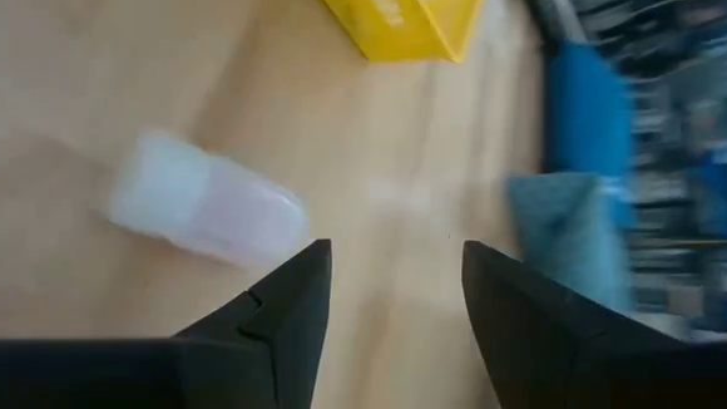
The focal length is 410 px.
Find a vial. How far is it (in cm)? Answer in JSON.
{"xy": [207, 213], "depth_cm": 12.8}
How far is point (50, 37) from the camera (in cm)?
12.4
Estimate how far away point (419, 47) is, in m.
0.210
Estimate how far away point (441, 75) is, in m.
0.308
